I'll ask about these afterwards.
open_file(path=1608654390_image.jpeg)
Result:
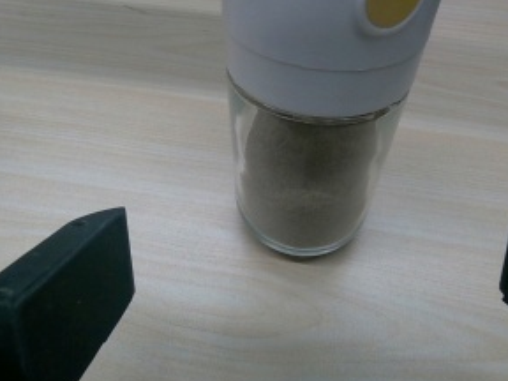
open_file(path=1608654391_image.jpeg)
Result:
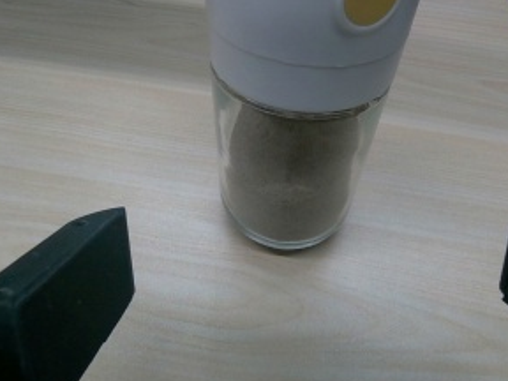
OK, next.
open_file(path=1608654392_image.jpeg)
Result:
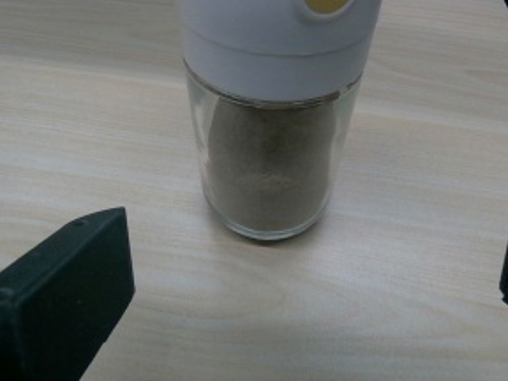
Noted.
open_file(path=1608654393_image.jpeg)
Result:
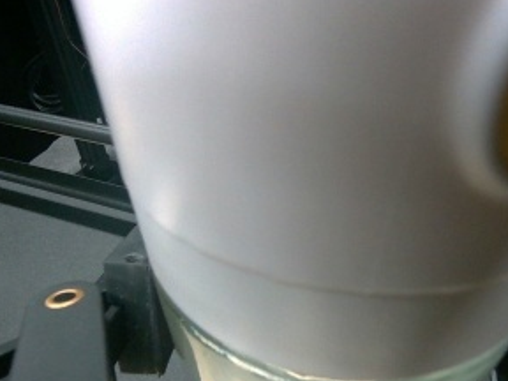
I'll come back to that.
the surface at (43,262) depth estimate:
55.0 centimeters
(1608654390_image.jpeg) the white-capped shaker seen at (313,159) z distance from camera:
11.7 centimeters
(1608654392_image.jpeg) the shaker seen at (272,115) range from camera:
11.2 centimeters
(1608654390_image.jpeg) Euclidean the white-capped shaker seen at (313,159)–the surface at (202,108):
13.6 centimeters
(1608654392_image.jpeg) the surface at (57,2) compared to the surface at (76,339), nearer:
the surface at (76,339)
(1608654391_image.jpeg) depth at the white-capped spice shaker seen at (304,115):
10.7 centimeters
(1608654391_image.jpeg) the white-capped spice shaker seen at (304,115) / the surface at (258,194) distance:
4.1 centimeters
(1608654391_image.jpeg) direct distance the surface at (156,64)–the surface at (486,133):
21.6 centimeters
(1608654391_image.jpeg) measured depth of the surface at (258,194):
13.9 centimeters
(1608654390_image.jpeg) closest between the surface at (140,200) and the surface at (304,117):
the surface at (304,117)
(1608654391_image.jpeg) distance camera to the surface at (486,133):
22.4 centimeters
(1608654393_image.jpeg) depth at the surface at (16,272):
53.7 centimeters
